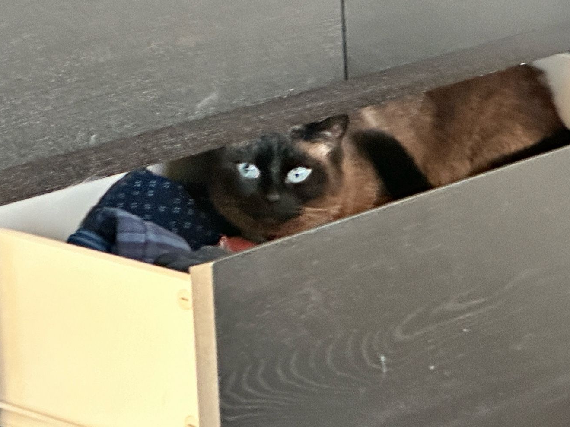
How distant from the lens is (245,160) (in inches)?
73.0

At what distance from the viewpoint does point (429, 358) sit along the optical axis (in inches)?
51.9

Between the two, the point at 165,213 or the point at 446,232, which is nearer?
the point at 446,232

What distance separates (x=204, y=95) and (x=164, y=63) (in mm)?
63

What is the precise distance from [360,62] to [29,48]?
43 centimetres

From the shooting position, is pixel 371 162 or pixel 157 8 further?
pixel 371 162

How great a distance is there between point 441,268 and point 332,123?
59 cm

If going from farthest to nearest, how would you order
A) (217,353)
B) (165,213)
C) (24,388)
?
(165,213) → (24,388) → (217,353)

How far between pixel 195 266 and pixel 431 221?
258mm

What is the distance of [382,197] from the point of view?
1.98 meters

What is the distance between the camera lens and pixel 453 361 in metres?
1.34

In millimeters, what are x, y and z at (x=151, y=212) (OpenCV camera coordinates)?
(-167, -2, 1706)

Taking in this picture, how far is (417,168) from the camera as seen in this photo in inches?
78.4

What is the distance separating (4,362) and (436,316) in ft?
1.43

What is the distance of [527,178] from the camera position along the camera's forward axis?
4.45 feet

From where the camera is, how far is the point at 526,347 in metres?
1.41

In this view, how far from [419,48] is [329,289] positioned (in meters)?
0.47

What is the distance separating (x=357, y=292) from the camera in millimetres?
1250

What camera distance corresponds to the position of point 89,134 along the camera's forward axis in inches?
52.2

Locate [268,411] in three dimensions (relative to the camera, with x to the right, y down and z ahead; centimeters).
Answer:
(-1, 17, 120)

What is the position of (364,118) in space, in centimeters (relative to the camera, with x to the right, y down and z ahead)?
(12, -14, 200)

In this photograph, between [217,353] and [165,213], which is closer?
[217,353]

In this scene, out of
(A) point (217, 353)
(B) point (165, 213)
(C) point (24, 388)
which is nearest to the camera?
(A) point (217, 353)
